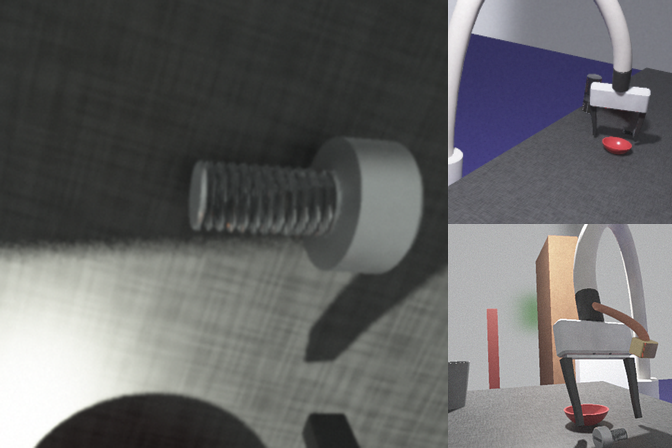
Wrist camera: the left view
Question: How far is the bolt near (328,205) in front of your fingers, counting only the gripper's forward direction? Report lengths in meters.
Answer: 0.015m

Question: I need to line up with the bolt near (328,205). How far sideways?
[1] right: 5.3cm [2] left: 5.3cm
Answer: 1

